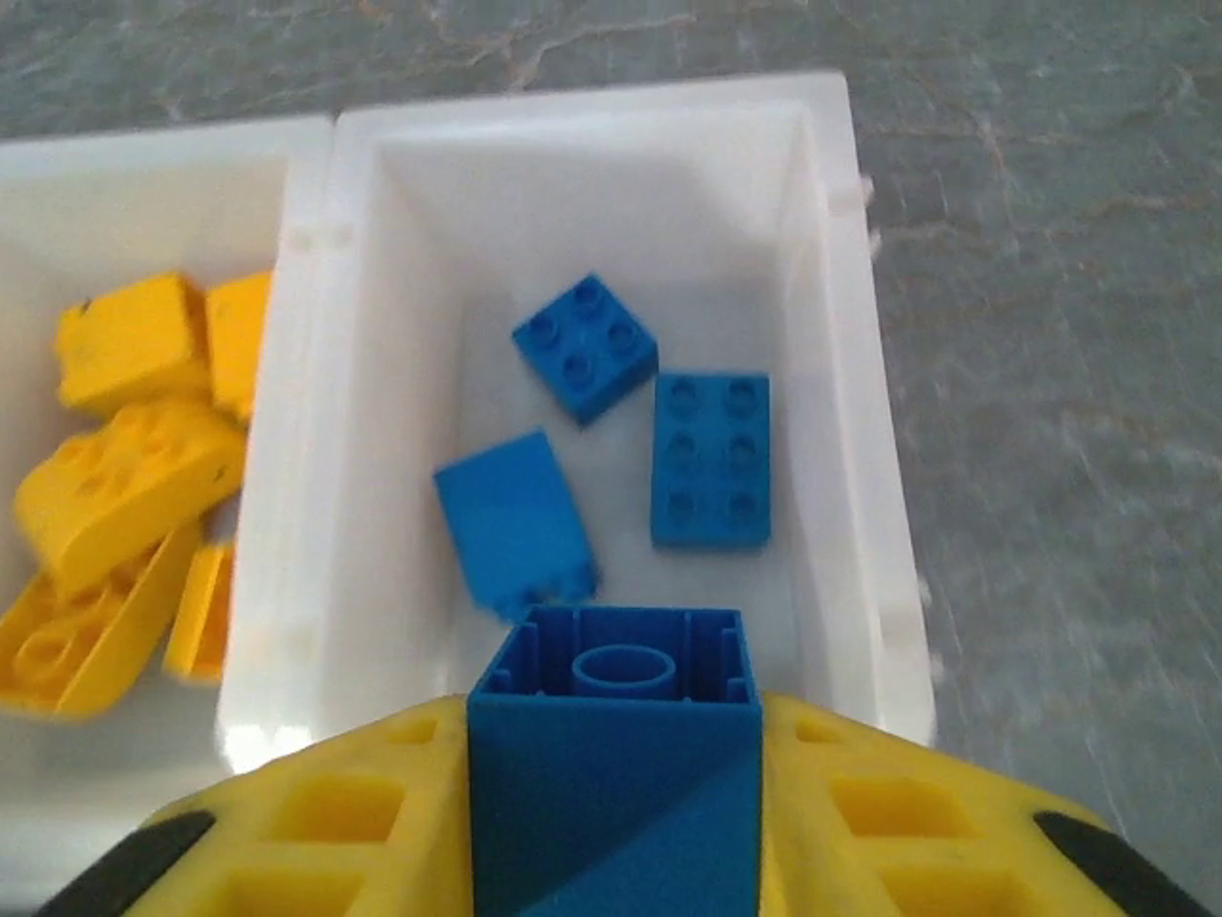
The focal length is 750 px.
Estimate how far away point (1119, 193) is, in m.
0.24
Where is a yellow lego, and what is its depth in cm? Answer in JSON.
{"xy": [128, 344], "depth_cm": 21.6}
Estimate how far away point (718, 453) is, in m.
0.20
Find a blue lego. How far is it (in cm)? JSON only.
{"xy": [506, 501], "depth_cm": 19.1}
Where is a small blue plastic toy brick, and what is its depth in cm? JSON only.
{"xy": [617, 721], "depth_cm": 7.8}
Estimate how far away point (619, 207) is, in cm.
19.9
